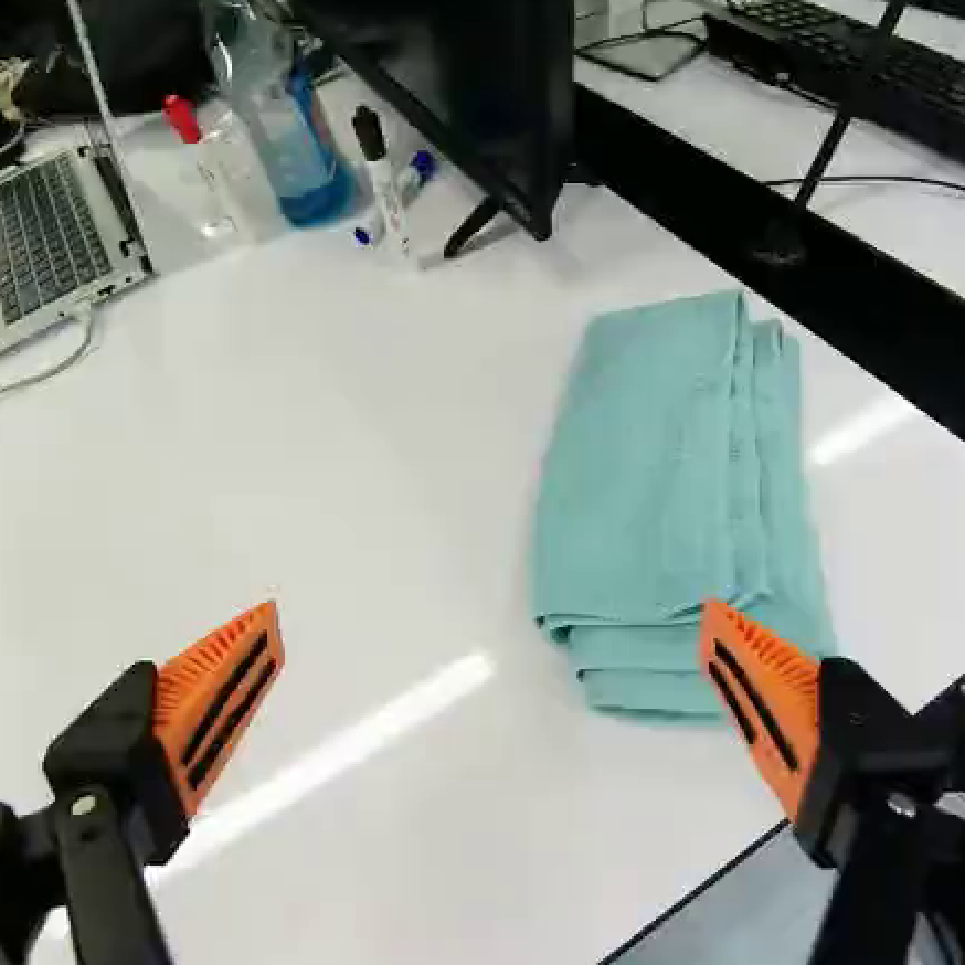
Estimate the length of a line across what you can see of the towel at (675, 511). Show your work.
True span ≈ 13.9 cm
Endpoints: (533, 529), (807, 496)
Apparent span = sqrt((807 - 533)^2 + (529 - 496)^2) = 276 px
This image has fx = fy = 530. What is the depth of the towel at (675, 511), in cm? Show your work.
Depth = focal length * true span / apparent span = 530 * 13.9 / 276 = 26.7 cm
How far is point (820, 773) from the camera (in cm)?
11.4
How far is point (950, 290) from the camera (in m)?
0.348
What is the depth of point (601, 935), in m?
0.217
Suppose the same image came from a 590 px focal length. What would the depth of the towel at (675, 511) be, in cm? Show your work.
Depth = focal length * true span / apparent span = 590 * 13.9 / 276 = 29.7 cm
